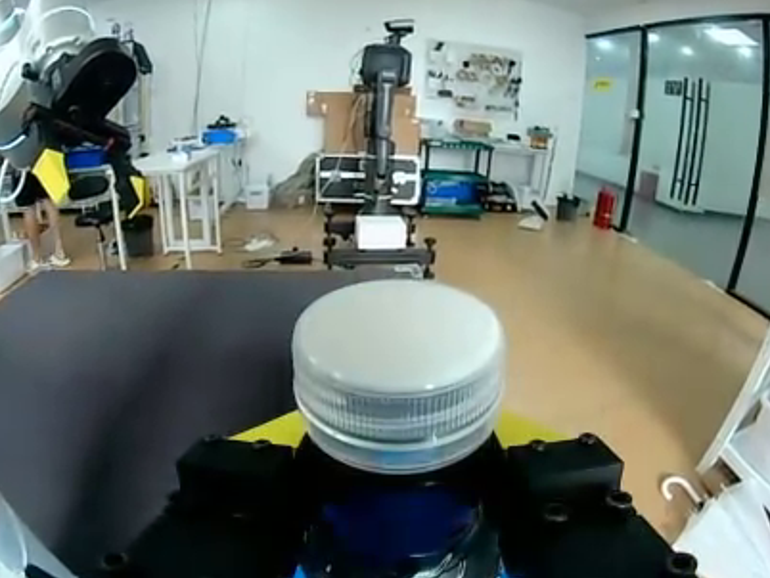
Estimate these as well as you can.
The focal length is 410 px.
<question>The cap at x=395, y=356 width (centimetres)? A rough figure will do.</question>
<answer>About 4 cm.</answer>
